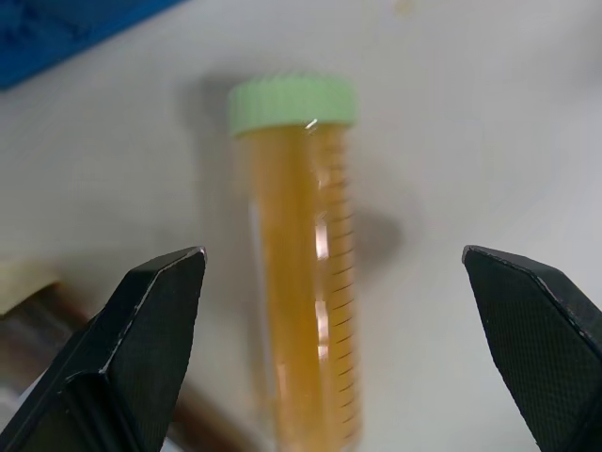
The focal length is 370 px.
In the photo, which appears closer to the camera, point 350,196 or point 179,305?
point 179,305

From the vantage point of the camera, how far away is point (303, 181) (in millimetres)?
99

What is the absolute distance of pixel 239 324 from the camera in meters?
0.12

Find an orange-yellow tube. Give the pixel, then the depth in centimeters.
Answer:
(303, 264), 10.2 centimeters

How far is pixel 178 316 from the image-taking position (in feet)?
0.26

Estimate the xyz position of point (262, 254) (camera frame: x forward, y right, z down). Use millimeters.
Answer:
(107, -11, 8)

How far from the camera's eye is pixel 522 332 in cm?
7.4

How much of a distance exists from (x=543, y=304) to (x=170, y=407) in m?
0.07

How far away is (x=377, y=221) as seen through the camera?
119mm

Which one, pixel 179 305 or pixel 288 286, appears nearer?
pixel 179 305

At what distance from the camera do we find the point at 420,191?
118 mm

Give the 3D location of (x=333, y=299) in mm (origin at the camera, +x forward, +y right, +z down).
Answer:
(106, 9, 21)

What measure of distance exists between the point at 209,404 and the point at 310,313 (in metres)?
0.05

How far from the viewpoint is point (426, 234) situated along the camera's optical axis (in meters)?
0.12

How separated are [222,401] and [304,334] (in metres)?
0.04

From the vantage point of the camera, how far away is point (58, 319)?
0.350 feet

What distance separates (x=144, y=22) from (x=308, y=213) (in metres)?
0.08
